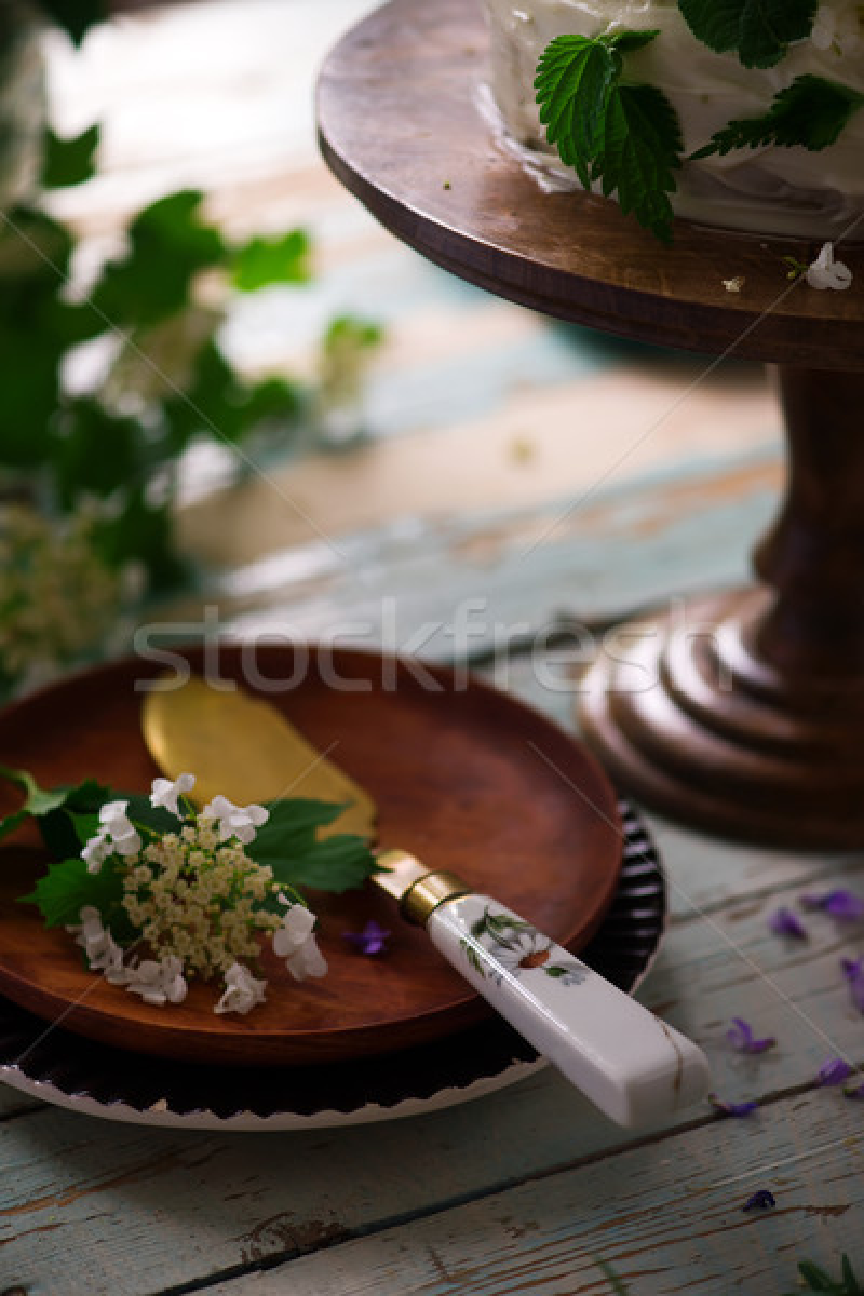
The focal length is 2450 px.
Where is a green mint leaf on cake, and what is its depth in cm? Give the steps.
Location: (612, 124)
Edge pixels: (564, 37), (670, 236)
Span in pixels = √((670 - 564)² + (236 - 37)²) = 225 px
Real span ≈ 7.2 cm
Distance from the camera = focal length × real span / span in pixels = 2450 × 7.2 / 225 = 78.4 cm
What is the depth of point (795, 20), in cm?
75.5
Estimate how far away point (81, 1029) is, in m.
0.78
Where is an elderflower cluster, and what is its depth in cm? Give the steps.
Location: (193, 901)
Edge pixels: (100, 821), (301, 979)
Span in pixels = √((301 - 100)² + (979 - 821)²) = 256 px
Real span ≈ 8.3 cm
Distance from the camera = focal length × real span / span in pixels = 2450 × 8.3 / 256 = 79.4 cm
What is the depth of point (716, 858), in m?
0.96
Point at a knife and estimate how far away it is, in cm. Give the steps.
Location: (448, 912)
Edge pixels: (154, 692), (694, 1102)
Span in pixels = √((694 - 154)² + (1102 - 692)²) = 678 px
Real span ≈ 21.0 cm
Distance from the camera = focal length × real span / span in pixels = 2450 × 21.0 / 678 = 75.9 cm
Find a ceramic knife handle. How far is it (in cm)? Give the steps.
Location: (571, 1014)
Edge pixels: (435, 908), (690, 1104)
Span in pixels = √((690 - 435)² + (1104 - 908)²) = 322 px
Real span ≈ 9.5 cm
Distance from the camera = focal length × real span / span in pixels = 2450 × 9.5 / 322 = 72.3 cm
